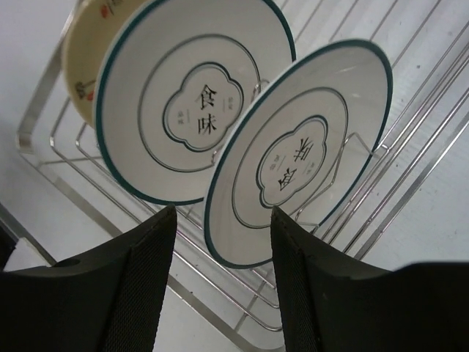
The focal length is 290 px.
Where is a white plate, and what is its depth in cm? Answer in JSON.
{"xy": [279, 153], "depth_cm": 19.3}
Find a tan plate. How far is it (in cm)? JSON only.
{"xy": [98, 20], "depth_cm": 20.5}
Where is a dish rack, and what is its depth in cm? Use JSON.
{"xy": [422, 34], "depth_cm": 26.5}
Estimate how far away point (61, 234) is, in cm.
40.5
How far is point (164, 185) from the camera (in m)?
0.242
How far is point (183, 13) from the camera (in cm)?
17.3
